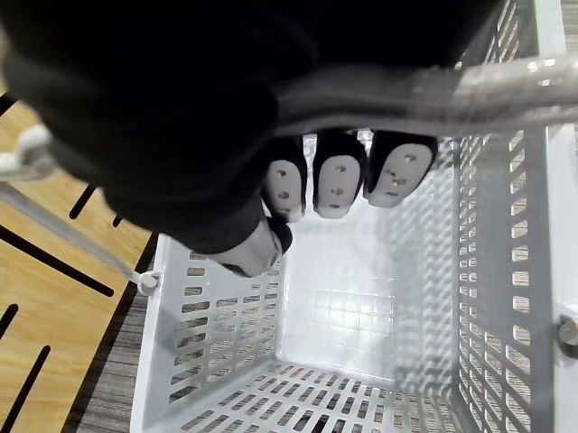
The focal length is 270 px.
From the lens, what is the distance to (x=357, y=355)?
316 millimetres

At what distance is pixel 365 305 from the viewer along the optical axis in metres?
0.323

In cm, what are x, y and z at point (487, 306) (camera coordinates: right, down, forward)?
(14.8, 5.7, 19.6)

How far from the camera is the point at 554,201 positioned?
11.2 cm

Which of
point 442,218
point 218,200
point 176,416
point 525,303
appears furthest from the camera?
point 442,218

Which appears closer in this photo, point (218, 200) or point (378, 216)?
point (218, 200)

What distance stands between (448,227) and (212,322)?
271mm

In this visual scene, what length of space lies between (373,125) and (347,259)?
286mm

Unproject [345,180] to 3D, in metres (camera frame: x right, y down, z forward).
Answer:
(0.022, -0.016, 0.094)

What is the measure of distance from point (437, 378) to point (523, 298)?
0.198 metres

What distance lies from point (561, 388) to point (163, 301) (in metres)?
0.232

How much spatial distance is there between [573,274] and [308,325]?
0.271 metres

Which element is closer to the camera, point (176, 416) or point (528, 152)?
point (528, 152)

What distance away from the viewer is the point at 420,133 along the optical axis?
0.217 ft

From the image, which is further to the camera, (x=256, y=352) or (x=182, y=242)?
(x=256, y=352)

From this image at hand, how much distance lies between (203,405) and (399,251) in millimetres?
256

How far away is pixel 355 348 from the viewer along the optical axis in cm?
31.8

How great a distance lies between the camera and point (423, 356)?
0.293 meters

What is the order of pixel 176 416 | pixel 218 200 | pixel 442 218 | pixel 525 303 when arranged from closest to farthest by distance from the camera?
pixel 218 200 → pixel 525 303 → pixel 176 416 → pixel 442 218

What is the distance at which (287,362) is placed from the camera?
0.334m

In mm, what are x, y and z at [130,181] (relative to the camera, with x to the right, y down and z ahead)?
(-30, -9, 54)

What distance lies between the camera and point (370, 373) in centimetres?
30.7

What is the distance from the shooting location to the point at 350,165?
88 millimetres
